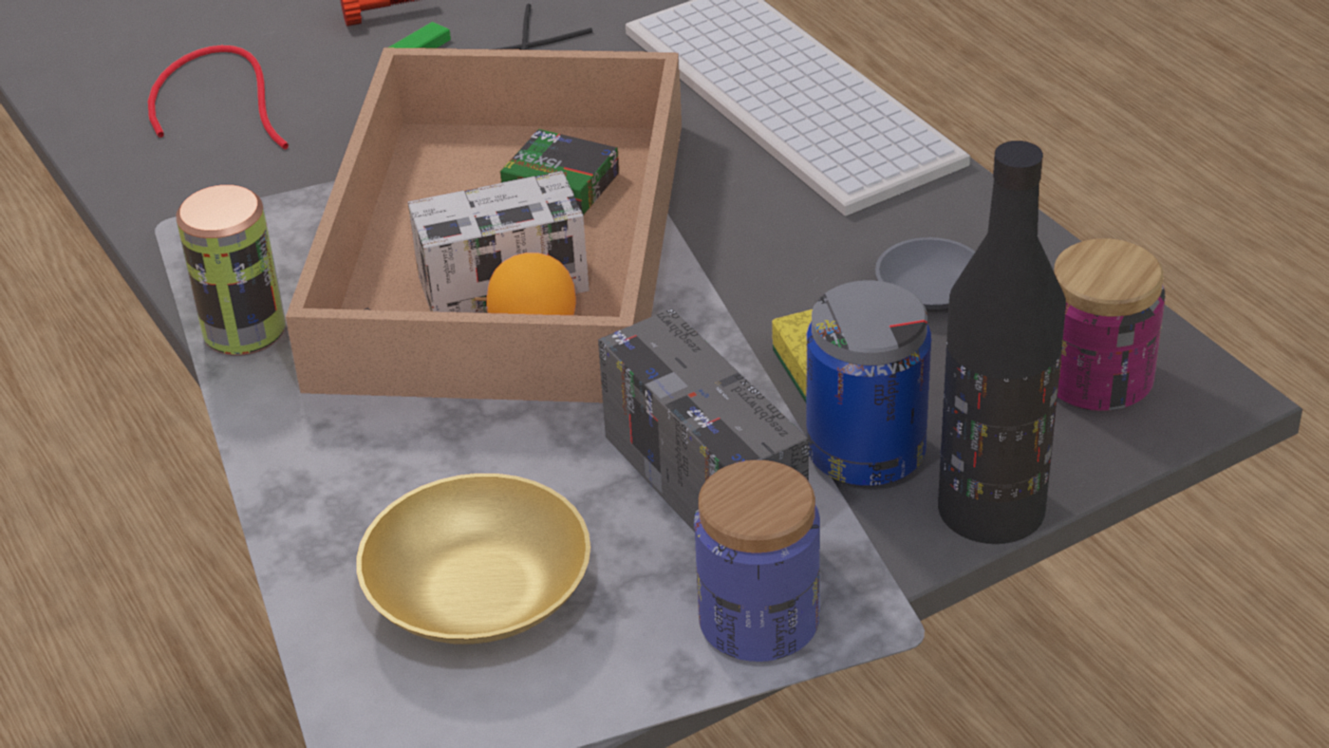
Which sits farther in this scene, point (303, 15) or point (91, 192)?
point (303, 15)

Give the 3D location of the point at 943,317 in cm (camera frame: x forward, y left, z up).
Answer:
(170.8, -21.9, 4.4)

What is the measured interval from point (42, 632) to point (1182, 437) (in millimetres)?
1660

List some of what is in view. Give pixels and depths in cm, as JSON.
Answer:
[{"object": "bowl", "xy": [474, 557], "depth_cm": 151.4}, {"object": "box", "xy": [493, 236], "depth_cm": 168.4}]

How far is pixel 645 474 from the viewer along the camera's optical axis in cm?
157.0

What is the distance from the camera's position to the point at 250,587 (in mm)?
2787

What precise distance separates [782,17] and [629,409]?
0.625m

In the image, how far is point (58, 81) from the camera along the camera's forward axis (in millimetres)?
2032

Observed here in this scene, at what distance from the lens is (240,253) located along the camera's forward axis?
1641mm

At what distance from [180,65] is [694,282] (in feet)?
1.964

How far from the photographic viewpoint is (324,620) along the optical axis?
147.9cm

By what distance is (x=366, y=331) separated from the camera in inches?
63.76

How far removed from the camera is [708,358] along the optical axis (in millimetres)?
1529

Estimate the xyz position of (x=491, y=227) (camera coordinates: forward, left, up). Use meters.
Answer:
(1.688, 0.135, 0.114)

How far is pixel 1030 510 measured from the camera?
150.0 centimetres

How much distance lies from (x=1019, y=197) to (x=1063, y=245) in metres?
0.435

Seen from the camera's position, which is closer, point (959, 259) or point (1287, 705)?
point (959, 259)

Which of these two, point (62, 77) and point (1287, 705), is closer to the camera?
point (62, 77)
